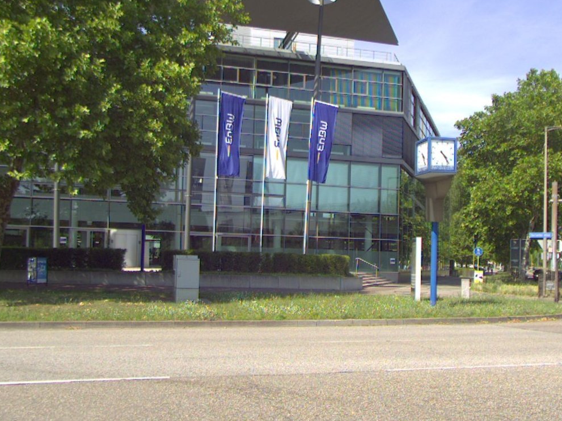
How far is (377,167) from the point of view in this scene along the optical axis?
147ft

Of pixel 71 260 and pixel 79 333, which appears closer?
pixel 79 333

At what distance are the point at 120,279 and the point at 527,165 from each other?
2635 centimetres

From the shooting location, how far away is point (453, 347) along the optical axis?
9.30 meters

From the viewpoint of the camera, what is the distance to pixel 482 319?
14.9 meters

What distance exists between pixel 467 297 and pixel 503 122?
25504mm

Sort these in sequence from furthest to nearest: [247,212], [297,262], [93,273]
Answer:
[247,212], [297,262], [93,273]

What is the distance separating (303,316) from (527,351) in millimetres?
5915

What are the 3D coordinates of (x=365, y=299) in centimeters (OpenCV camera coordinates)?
(260, 266, 1722)

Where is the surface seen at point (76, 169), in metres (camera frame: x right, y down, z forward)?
(-5.69, -1.11, 15.50)

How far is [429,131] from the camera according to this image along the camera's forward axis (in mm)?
18020

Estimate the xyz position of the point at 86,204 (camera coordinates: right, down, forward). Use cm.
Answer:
(-1588, -42, 4529)

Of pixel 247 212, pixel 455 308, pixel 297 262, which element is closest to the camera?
pixel 455 308

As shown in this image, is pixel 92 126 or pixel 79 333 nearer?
pixel 79 333

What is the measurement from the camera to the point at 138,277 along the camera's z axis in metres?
27.0

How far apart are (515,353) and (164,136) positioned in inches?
487

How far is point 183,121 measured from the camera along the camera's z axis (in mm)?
19022

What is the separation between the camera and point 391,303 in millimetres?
15753

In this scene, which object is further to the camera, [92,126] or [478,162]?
[478,162]

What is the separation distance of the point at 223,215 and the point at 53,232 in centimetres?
1740

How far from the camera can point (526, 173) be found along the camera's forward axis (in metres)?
40.1

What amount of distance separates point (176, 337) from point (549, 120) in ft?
105

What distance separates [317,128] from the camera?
1289 inches
